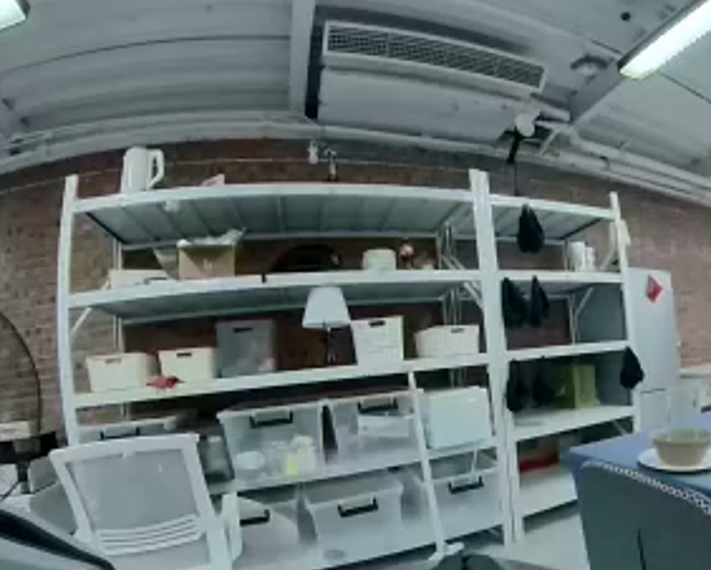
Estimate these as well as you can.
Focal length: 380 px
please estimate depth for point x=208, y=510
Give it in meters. 1.122
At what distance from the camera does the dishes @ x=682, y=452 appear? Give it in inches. 16.6
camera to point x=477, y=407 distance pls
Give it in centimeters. 163.0
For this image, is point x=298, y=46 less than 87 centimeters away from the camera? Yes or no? No.
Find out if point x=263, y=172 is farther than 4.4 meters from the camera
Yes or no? No.
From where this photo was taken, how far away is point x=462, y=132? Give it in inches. 101.7
